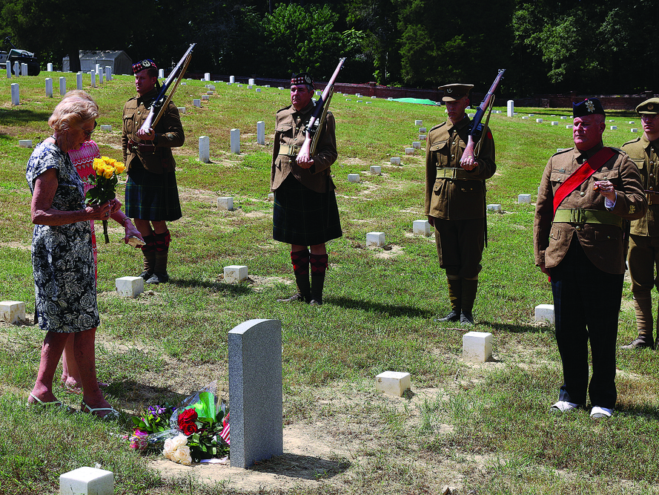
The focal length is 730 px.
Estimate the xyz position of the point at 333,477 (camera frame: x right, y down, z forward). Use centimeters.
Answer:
(2, 140, 443)

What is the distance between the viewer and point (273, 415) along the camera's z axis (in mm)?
4567

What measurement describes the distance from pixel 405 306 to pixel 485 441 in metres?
3.38

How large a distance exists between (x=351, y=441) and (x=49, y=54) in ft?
174

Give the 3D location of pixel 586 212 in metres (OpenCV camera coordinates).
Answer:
(1.86, -0.25, 5.29)

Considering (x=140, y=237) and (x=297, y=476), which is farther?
(x=140, y=237)

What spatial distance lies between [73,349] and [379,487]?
243cm

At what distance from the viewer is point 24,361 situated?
19.7ft

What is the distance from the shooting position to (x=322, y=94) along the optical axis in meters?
8.17

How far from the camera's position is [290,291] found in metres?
8.67

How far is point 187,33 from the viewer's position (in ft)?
168

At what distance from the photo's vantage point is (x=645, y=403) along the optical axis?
558 centimetres

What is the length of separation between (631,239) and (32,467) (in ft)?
18.7

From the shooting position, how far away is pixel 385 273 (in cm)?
980

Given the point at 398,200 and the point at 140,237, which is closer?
the point at 140,237

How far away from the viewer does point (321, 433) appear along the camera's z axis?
5101 millimetres

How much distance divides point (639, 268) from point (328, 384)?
3.35m

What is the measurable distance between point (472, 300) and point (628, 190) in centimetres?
269

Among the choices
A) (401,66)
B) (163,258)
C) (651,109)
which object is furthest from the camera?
(401,66)

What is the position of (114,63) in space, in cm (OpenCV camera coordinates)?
(-1325, -1133, 4475)

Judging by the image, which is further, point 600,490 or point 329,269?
point 329,269

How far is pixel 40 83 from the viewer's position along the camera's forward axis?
25.4 meters

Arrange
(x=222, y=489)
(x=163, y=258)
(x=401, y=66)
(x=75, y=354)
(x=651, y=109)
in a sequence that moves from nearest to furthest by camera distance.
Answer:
(x=222, y=489)
(x=75, y=354)
(x=651, y=109)
(x=163, y=258)
(x=401, y=66)
